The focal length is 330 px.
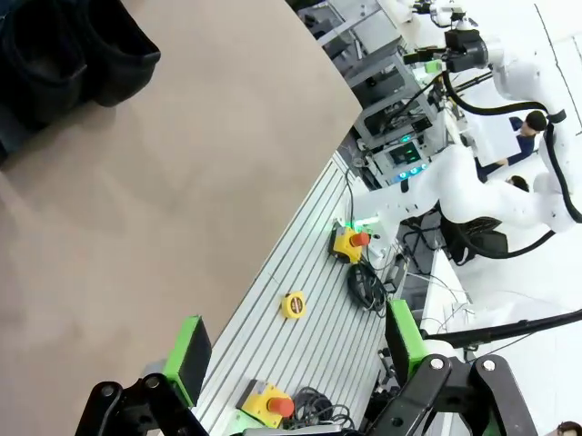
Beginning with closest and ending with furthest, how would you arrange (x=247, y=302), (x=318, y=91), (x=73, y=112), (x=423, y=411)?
1. (x=423, y=411)
2. (x=73, y=112)
3. (x=247, y=302)
4. (x=318, y=91)

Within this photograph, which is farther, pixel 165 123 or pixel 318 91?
pixel 318 91

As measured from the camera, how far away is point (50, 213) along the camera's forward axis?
1.075ft

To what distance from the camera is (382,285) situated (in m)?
1.013

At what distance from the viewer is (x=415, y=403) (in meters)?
0.077

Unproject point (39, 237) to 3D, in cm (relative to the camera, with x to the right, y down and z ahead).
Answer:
(-30.0, 1.7, 31.2)

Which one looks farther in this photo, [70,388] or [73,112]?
[73,112]

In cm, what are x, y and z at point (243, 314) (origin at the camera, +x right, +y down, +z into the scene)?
(-10.2, 19.1, 66.6)

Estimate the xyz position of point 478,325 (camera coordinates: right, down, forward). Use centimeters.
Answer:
(71.7, 39.5, 109.1)

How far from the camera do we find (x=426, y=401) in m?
0.077

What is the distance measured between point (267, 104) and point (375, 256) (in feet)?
1.976

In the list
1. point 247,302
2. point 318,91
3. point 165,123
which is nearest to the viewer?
point 165,123

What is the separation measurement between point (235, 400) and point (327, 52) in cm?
270.0

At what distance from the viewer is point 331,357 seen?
2.679ft

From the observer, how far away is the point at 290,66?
77.5cm

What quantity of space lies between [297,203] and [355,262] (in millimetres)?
373

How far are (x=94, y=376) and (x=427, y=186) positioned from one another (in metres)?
0.861

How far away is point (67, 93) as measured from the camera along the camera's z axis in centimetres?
25.0

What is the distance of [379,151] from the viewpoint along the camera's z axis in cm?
295.8

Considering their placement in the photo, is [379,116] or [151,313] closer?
[151,313]

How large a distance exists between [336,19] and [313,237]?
8.494 ft

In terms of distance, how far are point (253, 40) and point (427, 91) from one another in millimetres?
2161

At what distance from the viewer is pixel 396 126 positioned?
273.8 centimetres
